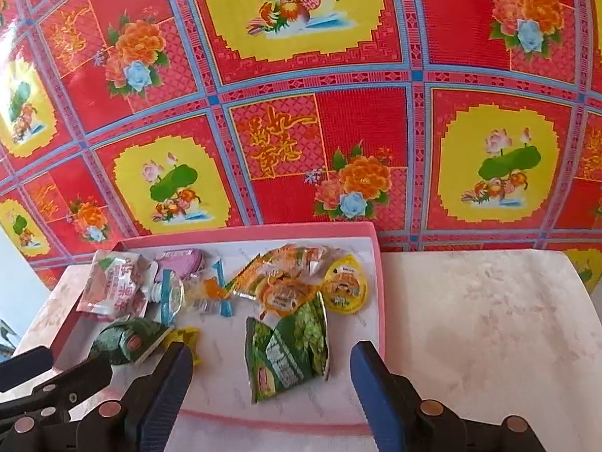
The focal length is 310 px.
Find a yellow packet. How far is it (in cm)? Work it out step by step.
Location: (344, 288)
Opposite edges: (322, 284), (366, 284)
Apparent size = 366 - 322 = 44 px
Physical size ≈ 3.4 cm
Depth = focal length × physical size / apparent size = 310 × 3.4 / 44 = 24.0 cm
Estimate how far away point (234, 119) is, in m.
0.22
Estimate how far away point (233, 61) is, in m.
0.18
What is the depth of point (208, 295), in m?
0.27
